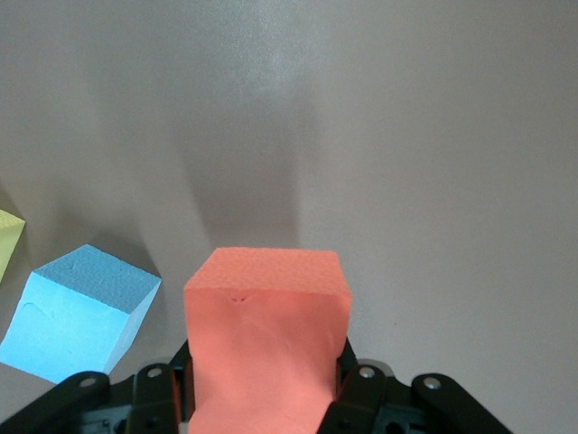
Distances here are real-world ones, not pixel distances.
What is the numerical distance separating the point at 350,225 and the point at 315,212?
0.028 meters

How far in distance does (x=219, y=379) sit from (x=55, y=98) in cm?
22.1

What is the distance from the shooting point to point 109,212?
0.249 metres

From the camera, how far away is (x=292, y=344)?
0.408ft

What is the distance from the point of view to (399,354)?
10.97 inches

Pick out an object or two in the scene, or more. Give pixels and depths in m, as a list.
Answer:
- light blue block (78, 313): 0.200 m
- orange block (266, 307): 0.122 m
- yellow block (7, 239): 0.237 m

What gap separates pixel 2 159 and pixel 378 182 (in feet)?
0.863

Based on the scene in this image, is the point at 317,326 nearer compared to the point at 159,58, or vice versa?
the point at 317,326

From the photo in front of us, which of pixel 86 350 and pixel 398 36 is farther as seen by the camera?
pixel 398 36

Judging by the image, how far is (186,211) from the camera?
251mm

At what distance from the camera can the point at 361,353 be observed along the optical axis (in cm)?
27.7

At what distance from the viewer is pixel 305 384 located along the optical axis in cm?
12.7

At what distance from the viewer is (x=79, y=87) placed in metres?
0.233

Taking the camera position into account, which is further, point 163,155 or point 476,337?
point 476,337

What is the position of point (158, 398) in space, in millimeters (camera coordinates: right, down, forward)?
(-38, 50, 98)

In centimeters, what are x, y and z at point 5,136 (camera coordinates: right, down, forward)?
(-19.5, -5.8, 23.6)

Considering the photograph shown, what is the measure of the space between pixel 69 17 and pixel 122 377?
0.259 meters

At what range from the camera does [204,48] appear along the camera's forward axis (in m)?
0.231
